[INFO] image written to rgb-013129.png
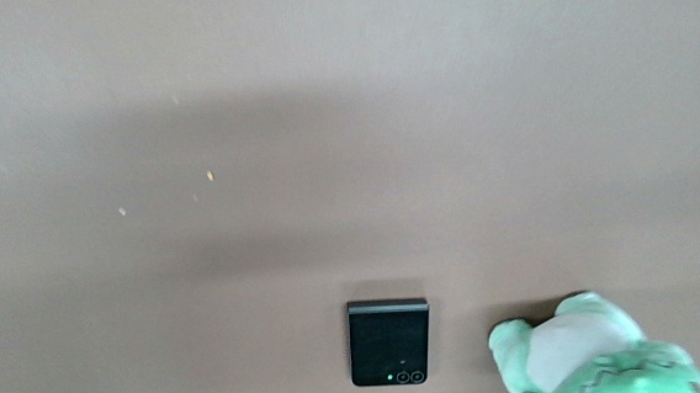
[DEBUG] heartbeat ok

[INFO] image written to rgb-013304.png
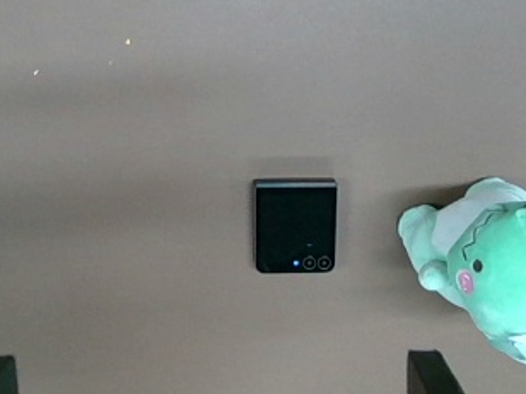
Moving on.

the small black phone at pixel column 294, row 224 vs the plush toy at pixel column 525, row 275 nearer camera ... the plush toy
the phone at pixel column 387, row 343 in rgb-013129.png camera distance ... 42.5 cm
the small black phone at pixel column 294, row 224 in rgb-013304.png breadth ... 7.0 cm
